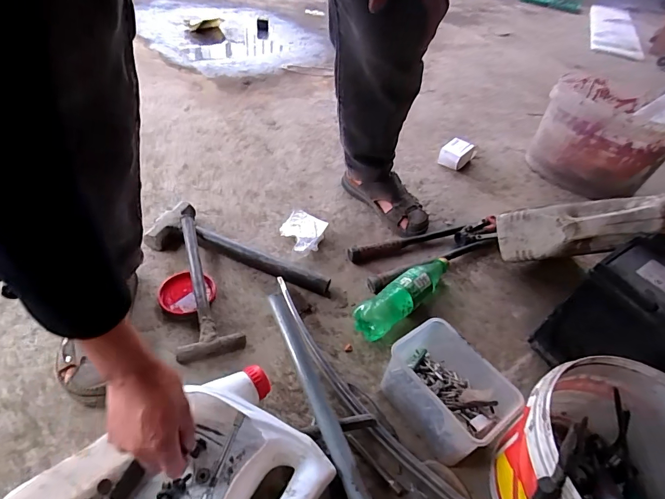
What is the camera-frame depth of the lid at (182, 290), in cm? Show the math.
Edges: (157, 294), (216, 294)
True size across the view: about 10.2 cm
Apparent size = 216 - 157 = 59 px
Focal length: about 390 px
Distance from the camera = focal length * true size / apparent size = 390 * 10.2 / 59 = 67.4 cm
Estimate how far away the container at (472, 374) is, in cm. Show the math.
Edges: (395, 342), (493, 441)
True size across the view: about 19.5 cm
Apparent size = sqrt((493 - 395)^2 + (441 - 342)^2) = 139 px
Distance from the camera = focal length * true size / apparent size = 390 * 19.5 / 139 = 54.7 cm
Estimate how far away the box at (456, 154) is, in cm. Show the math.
Edges: (441, 147), (471, 160)
True size across the view: about 9.0 cm
Apparent size = sqrt((471 - 441)^2 + (160 - 147)^2) = 33 px
Distance from the camera = focal length * true size / apparent size = 390 * 9.0 / 33 = 106.4 cm
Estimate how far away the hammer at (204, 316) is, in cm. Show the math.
Edges: (188, 203), (183, 364)
True size across the view: about 28.7 cm
Apparent size = sqrt((188 - 183)^2 + (364 - 203)^2) = 161 px
Distance from the camera = focal length * true size / apparent size = 390 * 28.7 / 161 = 69.5 cm
